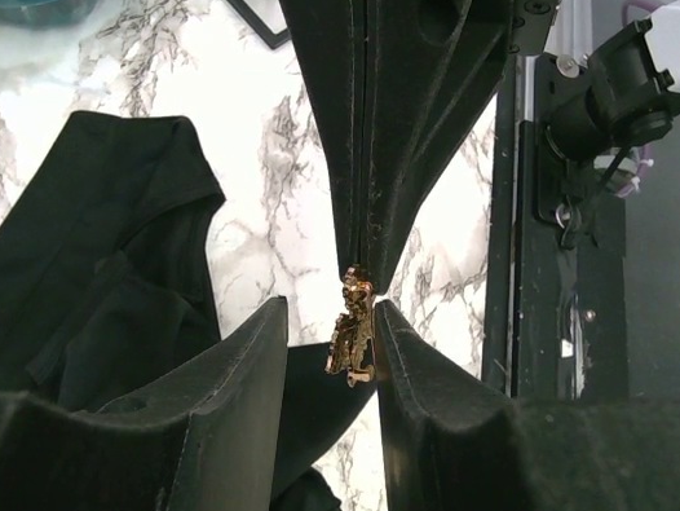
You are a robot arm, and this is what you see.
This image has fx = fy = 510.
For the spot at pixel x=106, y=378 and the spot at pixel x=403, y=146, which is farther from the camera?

The spot at pixel x=106, y=378.

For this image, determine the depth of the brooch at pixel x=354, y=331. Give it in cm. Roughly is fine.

15 cm.

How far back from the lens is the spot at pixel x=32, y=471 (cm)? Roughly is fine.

4 cm.

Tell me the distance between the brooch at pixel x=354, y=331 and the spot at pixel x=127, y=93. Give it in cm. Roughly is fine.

33 cm.

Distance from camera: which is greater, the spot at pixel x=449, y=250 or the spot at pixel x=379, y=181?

The spot at pixel x=449, y=250.

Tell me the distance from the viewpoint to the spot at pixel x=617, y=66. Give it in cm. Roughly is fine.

41 cm.

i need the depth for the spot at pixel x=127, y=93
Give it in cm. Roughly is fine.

39 cm.

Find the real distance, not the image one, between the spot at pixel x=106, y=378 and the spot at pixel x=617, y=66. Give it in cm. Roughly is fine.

44 cm.

